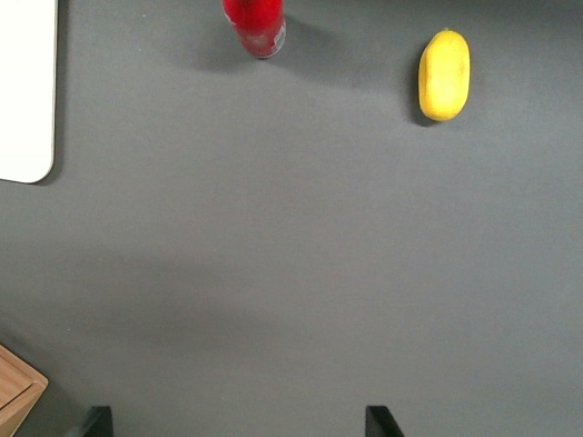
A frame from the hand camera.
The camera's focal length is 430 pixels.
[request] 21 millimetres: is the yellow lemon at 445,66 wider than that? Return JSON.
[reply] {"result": true}
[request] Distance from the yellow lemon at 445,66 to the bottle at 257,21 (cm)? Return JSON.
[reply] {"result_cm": 19.4}
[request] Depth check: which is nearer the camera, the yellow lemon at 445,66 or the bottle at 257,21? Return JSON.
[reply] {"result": "bottle"}
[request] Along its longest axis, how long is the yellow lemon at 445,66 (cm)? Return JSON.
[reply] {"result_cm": 8.6}
